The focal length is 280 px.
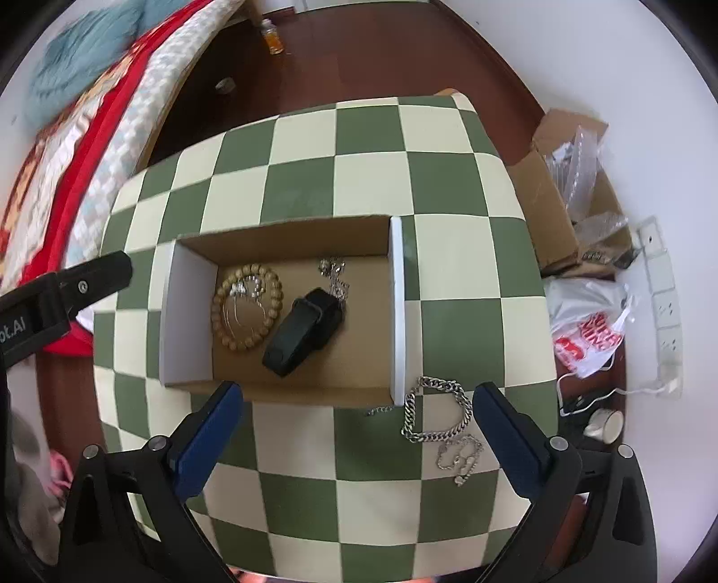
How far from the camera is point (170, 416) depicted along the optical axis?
23.1 cm

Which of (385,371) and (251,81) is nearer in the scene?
(385,371)

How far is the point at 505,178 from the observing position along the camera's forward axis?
0.783ft

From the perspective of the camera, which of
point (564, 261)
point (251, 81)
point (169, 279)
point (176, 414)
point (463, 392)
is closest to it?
point (169, 279)

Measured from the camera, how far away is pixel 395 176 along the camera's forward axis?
24.8 cm

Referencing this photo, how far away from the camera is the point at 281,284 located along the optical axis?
24.0cm

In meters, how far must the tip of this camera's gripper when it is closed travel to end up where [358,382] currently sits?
0.096

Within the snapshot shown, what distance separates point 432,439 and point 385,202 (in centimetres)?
21.5

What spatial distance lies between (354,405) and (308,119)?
30.9 cm

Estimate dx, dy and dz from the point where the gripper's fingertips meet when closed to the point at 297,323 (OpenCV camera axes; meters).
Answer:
(-0.041, -0.024, 0.056)

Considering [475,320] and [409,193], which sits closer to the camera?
[475,320]

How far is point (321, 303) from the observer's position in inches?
7.87

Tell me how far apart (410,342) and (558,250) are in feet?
1.699

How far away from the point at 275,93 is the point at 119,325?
106.6 centimetres

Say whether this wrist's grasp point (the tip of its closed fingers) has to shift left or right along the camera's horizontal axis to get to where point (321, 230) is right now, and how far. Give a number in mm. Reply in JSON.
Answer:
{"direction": "left", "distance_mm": 26}

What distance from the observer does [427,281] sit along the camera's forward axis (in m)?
0.229

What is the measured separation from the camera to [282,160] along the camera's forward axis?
265mm

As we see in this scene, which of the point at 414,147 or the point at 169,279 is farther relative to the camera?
the point at 414,147

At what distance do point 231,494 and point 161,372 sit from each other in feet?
0.498

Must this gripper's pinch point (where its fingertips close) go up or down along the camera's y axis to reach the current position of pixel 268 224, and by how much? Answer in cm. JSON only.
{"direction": "up", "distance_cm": 9.1}

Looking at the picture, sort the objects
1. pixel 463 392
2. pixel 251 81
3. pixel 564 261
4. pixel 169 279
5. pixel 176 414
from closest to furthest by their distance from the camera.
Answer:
pixel 169 279, pixel 463 392, pixel 176 414, pixel 564 261, pixel 251 81

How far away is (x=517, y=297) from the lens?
8.63 inches

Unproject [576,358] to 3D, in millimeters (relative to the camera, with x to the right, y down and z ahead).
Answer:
(523, 128, 497)

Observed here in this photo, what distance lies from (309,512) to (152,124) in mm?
742

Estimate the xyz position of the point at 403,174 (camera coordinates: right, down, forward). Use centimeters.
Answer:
(4.6, -12.8, 24.8)

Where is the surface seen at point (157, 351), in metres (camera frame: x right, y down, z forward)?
(-0.220, 0.051, 0.244)

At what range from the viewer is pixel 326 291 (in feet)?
0.772
